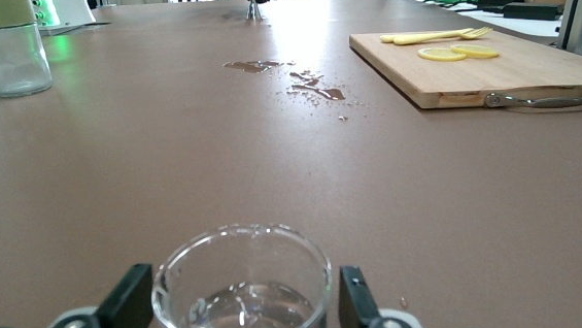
Operator: If I want the jaws centered on the wooden cutting board at [531, 70] vertically in the wrist view, how far up or down do I go?
Robot: up by 9.8 centimetres
Operator: lateral delta fingertips to the wooden cutting board at [531, 70]
Robot: right by 29.1 centimetres
Operator: Tell me the along-axis distance from the gripper's tips to the wooden cutting board at [531, 70].
Robot: 27.5 centimetres
